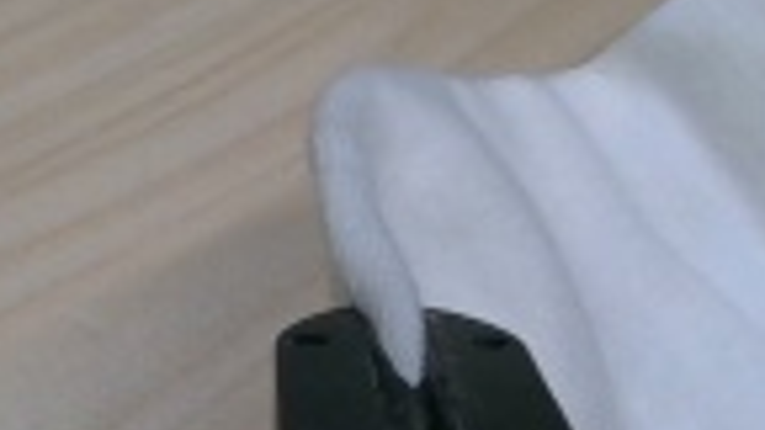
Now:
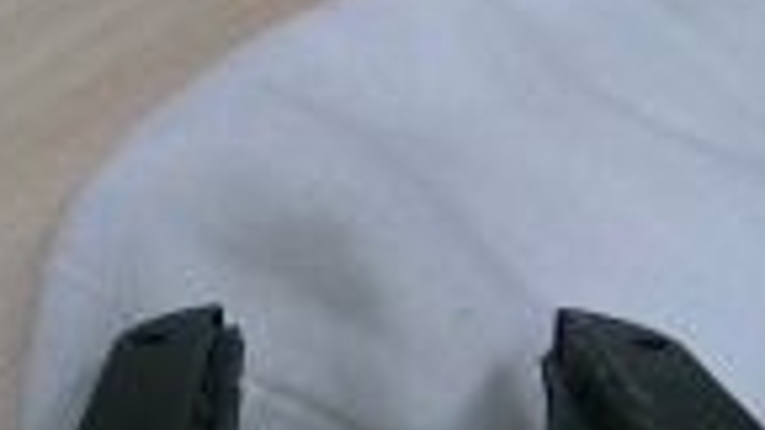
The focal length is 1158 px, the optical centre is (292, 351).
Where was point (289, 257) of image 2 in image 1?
out of view
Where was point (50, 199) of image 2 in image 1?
out of view
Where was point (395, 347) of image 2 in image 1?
out of view
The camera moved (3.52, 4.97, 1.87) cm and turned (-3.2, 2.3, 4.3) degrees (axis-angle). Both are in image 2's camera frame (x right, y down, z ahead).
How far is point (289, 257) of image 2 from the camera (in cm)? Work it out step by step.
Match in image 1: out of view, so can't triangulate
Estimated depth ≈ 10.8 cm
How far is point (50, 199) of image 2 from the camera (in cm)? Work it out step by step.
Match in image 1: out of view, so can't triangulate
Estimated depth ≈ 13.2 cm
